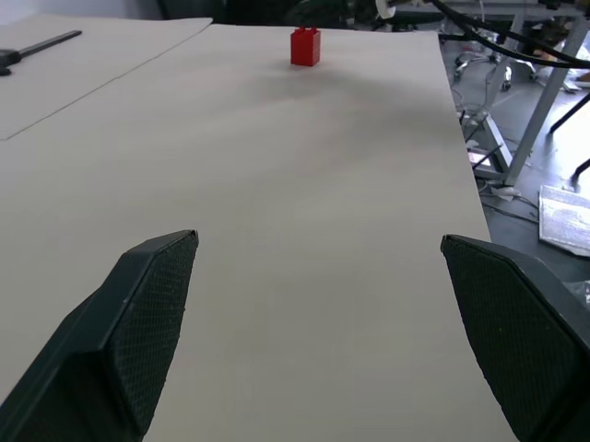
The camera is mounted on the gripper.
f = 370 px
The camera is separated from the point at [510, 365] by 7 cm.
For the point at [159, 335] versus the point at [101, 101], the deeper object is the point at [101, 101].
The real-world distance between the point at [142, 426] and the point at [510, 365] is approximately 7 cm.
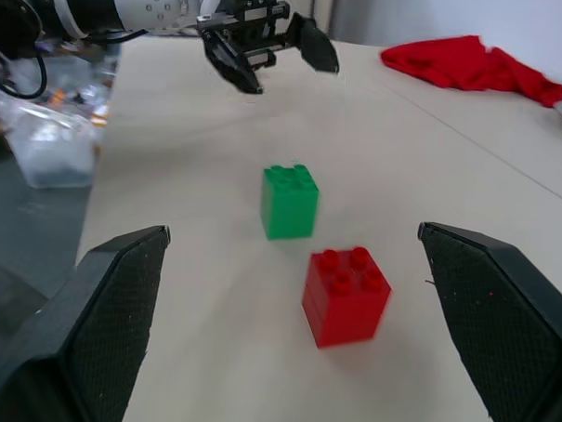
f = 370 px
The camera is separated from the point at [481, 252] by 8 cm.
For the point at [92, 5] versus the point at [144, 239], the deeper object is the point at [92, 5].
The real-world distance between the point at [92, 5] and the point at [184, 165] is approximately 15 cm.
